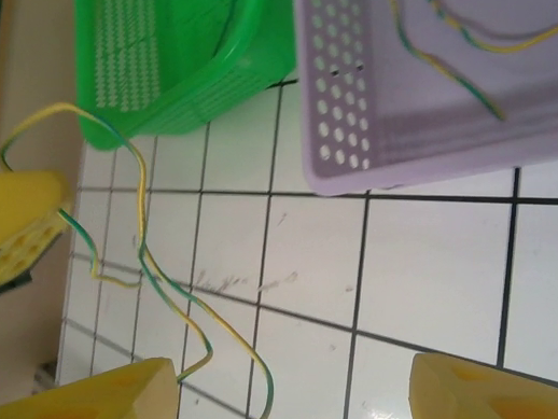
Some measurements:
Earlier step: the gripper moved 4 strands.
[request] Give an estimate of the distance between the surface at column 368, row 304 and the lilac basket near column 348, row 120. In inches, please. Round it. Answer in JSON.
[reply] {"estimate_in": 5}
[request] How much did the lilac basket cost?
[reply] I can't tell the lilac basket's price from a photo.
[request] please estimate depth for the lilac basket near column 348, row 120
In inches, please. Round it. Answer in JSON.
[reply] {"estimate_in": 12}
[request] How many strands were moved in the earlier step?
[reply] The gripper moved 4 strands in the earlier step.
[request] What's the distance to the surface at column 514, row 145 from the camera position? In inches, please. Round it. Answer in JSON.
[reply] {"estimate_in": 7}
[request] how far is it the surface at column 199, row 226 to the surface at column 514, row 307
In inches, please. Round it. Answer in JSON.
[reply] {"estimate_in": 12}
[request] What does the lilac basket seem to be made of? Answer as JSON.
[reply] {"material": "plastic"}
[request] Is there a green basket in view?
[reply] Yes, there is a green basket in view.
